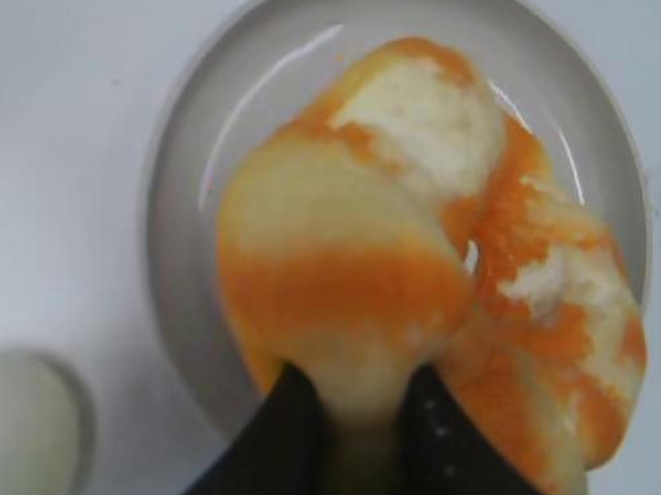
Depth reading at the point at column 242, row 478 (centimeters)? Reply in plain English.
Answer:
The estimated depth of the point at column 242, row 478 from the camera is 8.1 centimeters.
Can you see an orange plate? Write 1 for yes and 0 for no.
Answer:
0
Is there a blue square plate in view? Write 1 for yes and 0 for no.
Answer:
0
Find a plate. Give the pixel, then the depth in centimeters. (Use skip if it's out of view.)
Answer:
column 216, row 108, 24.9 centimeters
